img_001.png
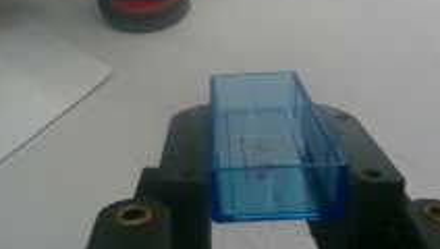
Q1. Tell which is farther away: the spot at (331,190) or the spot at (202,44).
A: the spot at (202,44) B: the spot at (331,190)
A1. A: the spot at (202,44)

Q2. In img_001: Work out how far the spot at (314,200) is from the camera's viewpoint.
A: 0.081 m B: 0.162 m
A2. A: 0.081 m

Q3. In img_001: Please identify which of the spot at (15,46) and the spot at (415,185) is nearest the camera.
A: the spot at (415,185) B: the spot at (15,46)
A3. A: the spot at (415,185)

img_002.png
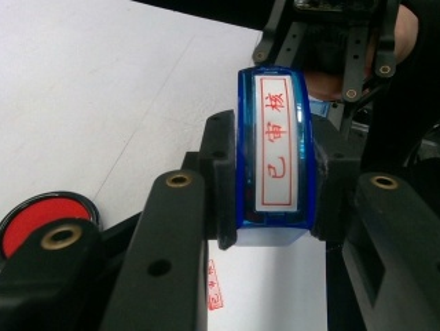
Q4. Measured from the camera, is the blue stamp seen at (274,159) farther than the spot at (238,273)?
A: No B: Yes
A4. A: No

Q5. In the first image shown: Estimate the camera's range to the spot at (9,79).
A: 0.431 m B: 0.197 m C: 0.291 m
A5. C: 0.291 m

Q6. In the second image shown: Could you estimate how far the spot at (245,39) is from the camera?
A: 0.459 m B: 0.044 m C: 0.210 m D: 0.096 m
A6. A: 0.459 m

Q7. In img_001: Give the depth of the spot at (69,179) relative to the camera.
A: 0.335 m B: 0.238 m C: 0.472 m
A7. B: 0.238 m

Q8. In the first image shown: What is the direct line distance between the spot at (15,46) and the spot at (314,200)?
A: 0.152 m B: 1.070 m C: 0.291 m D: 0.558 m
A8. C: 0.291 m

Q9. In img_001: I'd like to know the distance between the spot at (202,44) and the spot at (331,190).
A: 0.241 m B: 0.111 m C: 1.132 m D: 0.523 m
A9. A: 0.241 m

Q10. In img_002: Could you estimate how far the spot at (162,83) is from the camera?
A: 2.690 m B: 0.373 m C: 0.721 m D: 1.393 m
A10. B: 0.373 m

